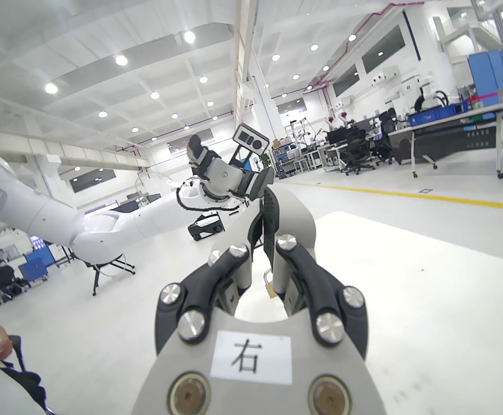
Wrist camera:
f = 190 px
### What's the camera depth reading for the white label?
5.0 centimetres

